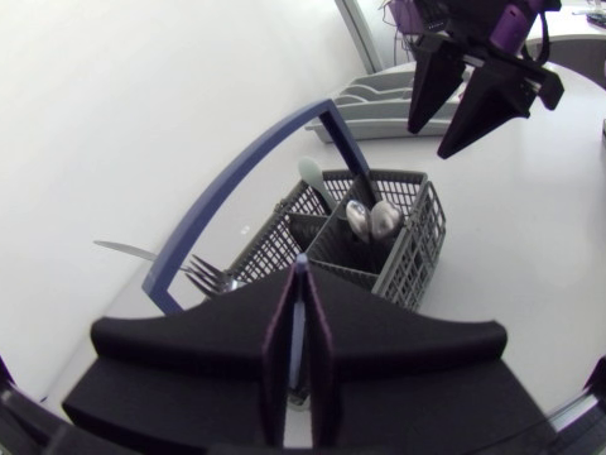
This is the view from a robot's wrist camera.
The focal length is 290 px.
Let me know the depth of the pale grey drawer organizer located at column 369, row 111.
=> 23.0 in.
Camera distance of the spot at column 215, row 113?
=> 29.2 in.
Tell me how far into the scene the spot at column 426, row 311 sits, measured from the camera.
=> 10.7 in.
